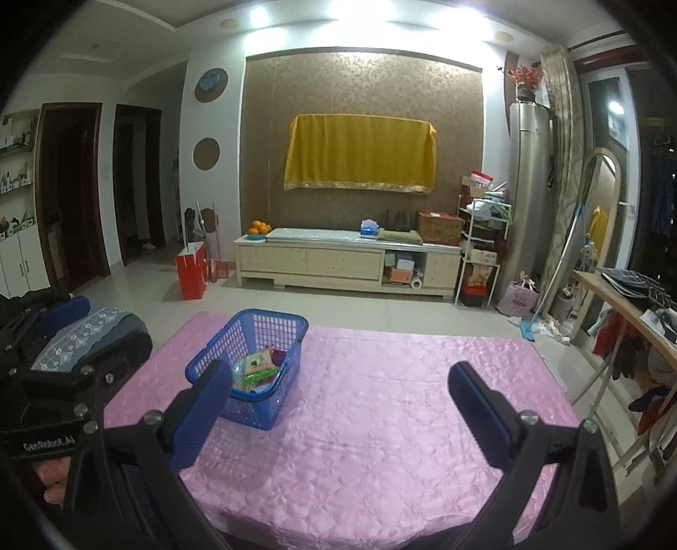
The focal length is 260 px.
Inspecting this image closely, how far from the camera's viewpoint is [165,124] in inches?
88.99

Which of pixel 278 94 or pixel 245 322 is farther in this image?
pixel 278 94

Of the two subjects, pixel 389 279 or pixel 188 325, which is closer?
pixel 188 325

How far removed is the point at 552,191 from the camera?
4.580ft

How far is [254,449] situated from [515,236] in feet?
6.672

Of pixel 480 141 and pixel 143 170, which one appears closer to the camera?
pixel 480 141

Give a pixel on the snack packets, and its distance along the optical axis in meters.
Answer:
(260, 364), 0.470 meters

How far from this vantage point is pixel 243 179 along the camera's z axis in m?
1.962

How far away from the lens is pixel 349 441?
41.7 cm

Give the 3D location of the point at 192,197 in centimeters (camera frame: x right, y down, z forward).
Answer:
(-133.1, -80.4, 196.8)

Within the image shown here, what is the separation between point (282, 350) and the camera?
0.605m

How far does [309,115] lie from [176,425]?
207.6 cm

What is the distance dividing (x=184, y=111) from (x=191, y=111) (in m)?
0.085

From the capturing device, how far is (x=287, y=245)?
1.808 meters

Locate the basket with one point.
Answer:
(271, 405)

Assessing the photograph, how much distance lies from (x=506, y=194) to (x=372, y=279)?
50.02 inches

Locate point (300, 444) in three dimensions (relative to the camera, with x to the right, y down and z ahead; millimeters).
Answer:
(-72, 286, 406)

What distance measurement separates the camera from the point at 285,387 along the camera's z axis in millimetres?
475

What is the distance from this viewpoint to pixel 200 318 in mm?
761
